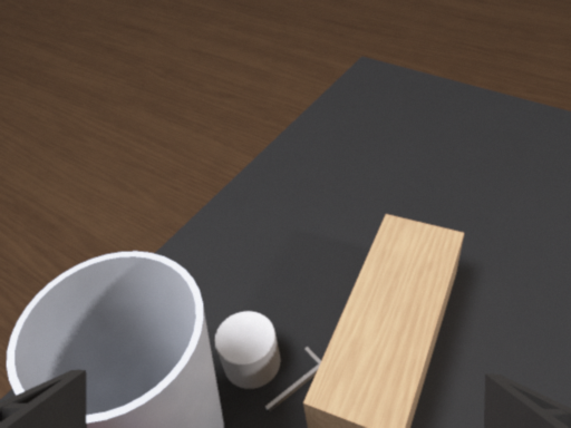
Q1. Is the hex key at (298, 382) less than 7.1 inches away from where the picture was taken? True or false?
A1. False.

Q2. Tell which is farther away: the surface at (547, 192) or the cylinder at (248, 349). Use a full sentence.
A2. Between the surface at (547, 192) and the cylinder at (248, 349), the more distant from the lens is the surface at (547, 192).

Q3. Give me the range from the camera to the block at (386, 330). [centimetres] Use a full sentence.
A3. The estimated depth of the block at (386, 330) from the camera is 30.1 centimetres.

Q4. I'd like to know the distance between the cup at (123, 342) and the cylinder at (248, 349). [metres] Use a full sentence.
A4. Taking depth into account, the cup at (123, 342) and the cylinder at (248, 349) are 0.068 metres apart.

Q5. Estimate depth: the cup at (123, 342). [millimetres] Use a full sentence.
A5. From the viewpoint of this photo, the cup at (123, 342) is 291 millimetres away.

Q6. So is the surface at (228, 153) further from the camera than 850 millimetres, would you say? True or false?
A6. True.

